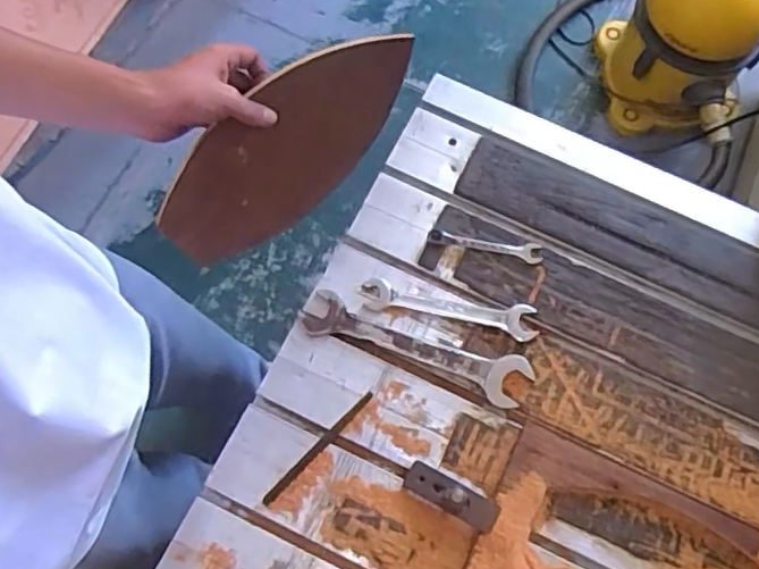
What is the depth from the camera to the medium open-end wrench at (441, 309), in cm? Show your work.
Opposite edges: (363, 298), (536, 330)
Actual size parallel to the image plane ≈ 19.6 cm
Size in the image = √((536 − 363)² + (330 − 298)²) = 176 px
Focal length ≈ 680 px
Distance = focal length × actual size / size in the image = 680 × 19.6 / 176 = 75.7 cm
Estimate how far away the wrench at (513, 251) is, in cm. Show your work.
Opposite edges: (430, 233), (543, 256)
Actual size parallel to the image plane ≈ 13.2 cm
Size in the image = √((543 − 430)² + (256 − 233)²) = 115 px
Distance = focal length × actual size / size in the image = 680 × 13.2 / 115 = 78.1 cm
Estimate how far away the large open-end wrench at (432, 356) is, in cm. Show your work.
Opposite edges: (311, 295), (533, 382)
Actual size parallel to the image plane ≈ 25.8 cm
Size in the image = √((533 − 311)² + (382 − 295)²) = 238 px
Distance = focal length × actual size / size in the image = 680 × 25.8 / 238 = 73.7 cm
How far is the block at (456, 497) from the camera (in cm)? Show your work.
Opposite edges: (406, 470), (495, 522)
Actual size parallel to the image plane ≈ 10.1 cm
Size in the image = √((495 − 406)² + (522 − 470)²) = 103 px
Distance = focal length × actual size / size in the image = 680 × 10.1 / 103 = 66.7 cm
